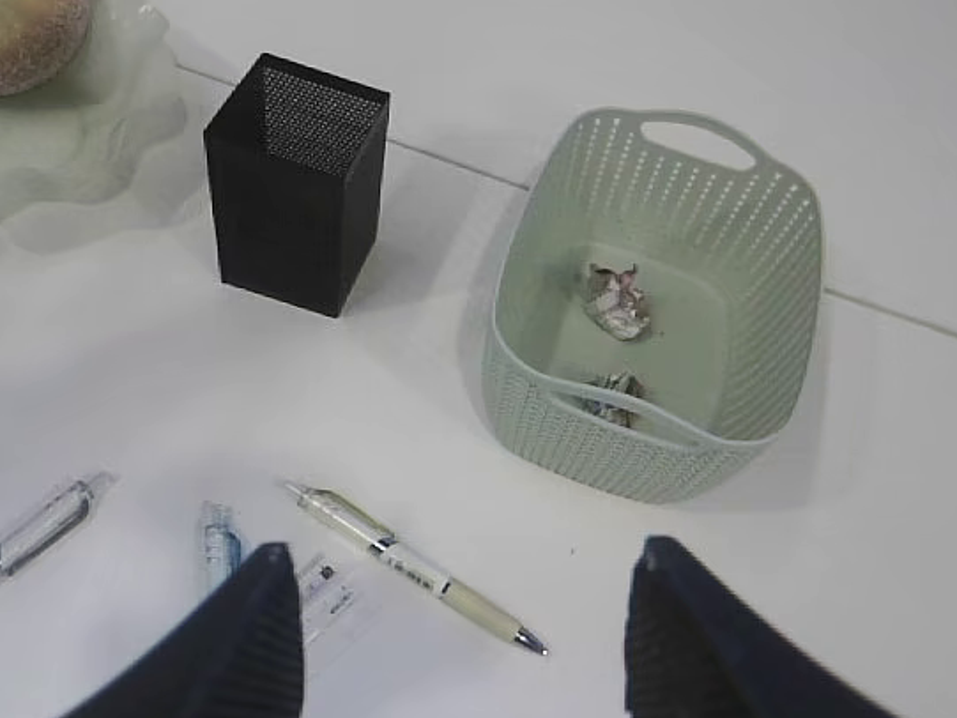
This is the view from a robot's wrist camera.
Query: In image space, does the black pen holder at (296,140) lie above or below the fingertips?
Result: Above
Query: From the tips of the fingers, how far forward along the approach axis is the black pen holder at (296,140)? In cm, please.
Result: 41.0 centimeters
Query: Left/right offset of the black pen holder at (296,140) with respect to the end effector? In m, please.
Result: Left 0.086 meters
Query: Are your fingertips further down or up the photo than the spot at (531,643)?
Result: Up
